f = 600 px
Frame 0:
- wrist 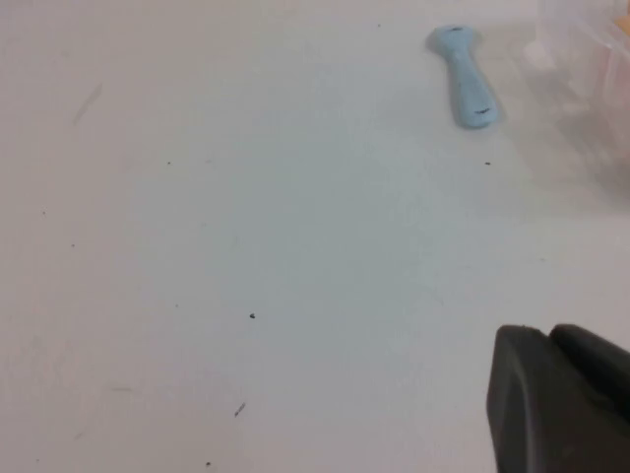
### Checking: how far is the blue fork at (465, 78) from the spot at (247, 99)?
~0.166 m.

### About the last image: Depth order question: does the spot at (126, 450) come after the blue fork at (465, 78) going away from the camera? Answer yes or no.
No.

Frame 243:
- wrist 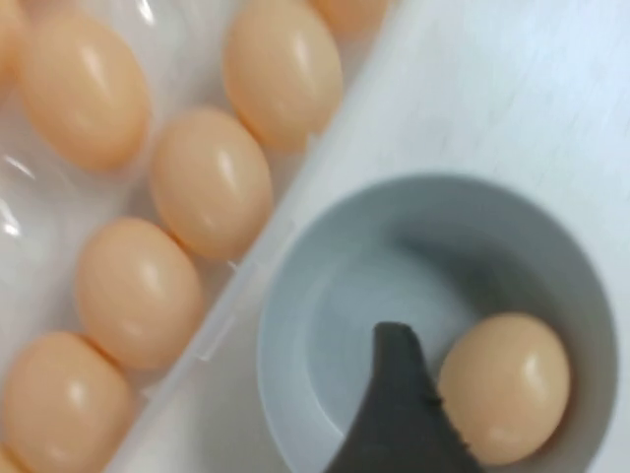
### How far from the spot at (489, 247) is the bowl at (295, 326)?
~0.085 m.

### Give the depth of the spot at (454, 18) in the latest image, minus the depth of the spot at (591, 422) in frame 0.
0.195 m.

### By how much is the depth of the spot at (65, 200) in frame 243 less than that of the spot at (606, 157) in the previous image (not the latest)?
0.108 m.

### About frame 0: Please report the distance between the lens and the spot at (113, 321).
~0.316 m.

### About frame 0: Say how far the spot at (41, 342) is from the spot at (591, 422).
~0.296 m.

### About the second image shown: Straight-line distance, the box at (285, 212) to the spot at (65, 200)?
~0.091 m.

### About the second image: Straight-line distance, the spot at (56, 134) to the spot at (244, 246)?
~0.079 m.

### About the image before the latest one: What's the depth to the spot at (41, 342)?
~0.313 m.

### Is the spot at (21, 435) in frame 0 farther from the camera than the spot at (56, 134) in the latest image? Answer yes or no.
Yes.

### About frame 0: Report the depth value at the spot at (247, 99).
~0.474 m.

